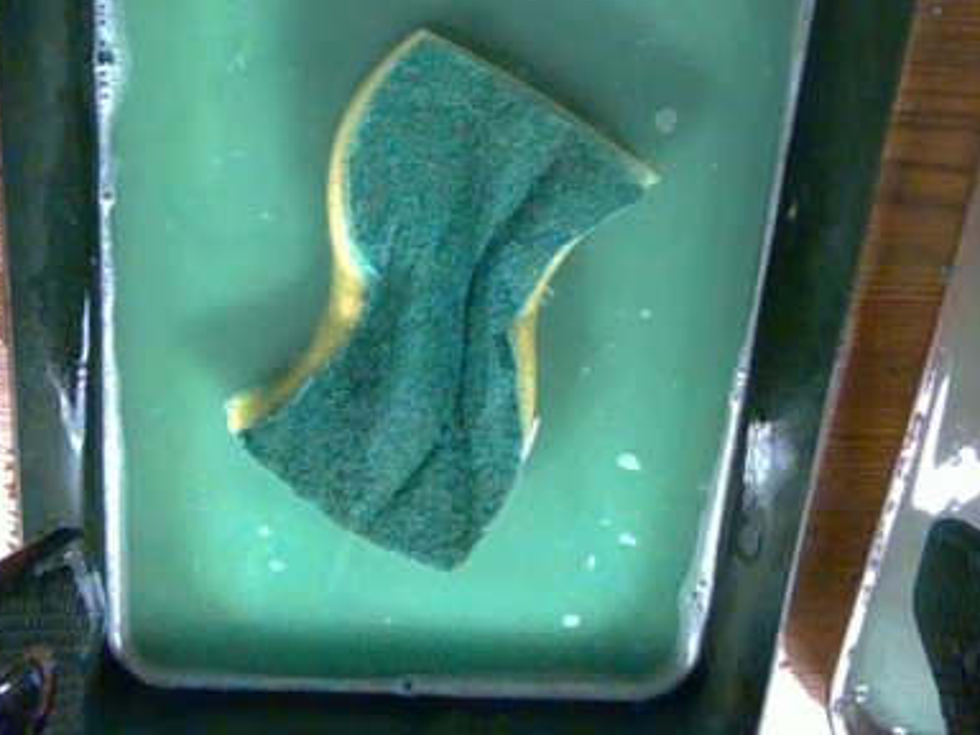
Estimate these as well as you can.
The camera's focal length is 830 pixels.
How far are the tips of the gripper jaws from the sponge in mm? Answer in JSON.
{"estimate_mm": 114}
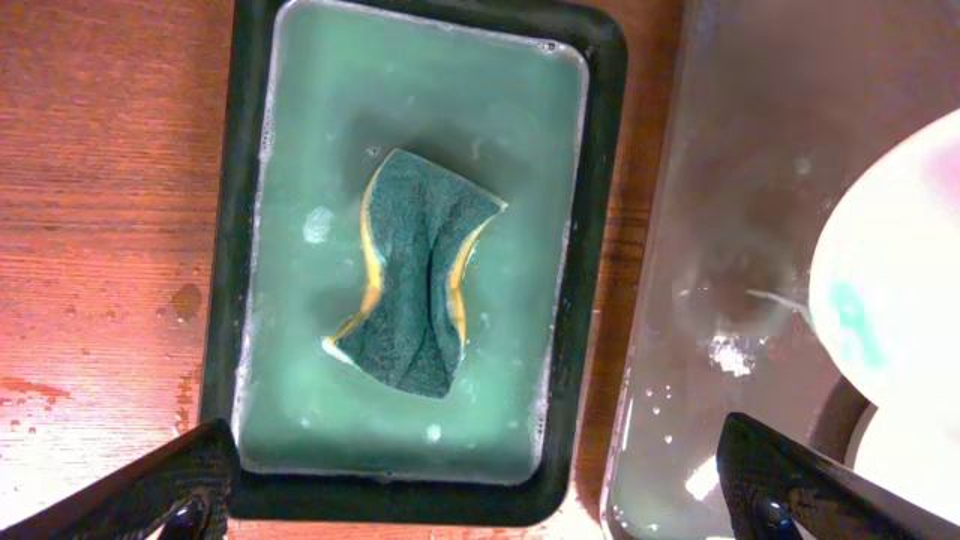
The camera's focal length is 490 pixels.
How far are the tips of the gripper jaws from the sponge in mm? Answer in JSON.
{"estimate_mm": 169}
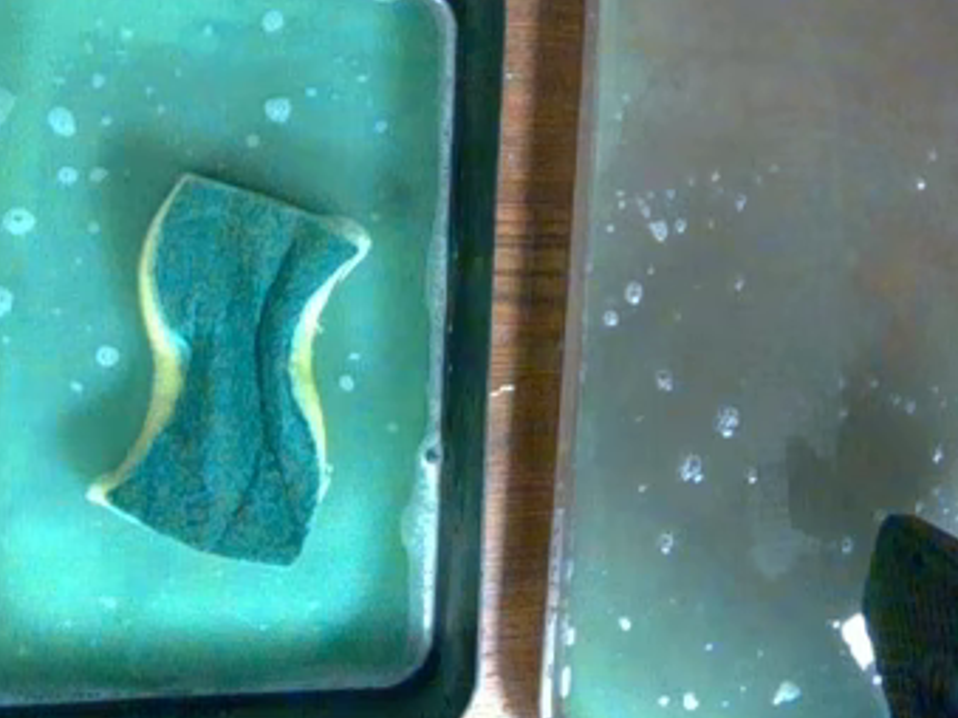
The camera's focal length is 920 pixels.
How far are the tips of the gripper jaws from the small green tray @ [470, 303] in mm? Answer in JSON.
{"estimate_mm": 236}
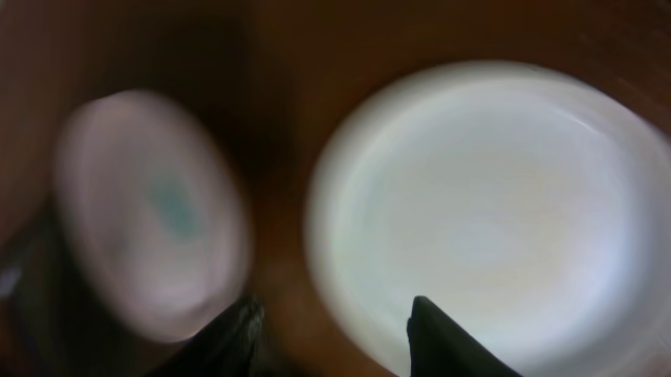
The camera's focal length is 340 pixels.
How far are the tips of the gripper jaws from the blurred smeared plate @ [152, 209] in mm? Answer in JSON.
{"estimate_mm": 254}
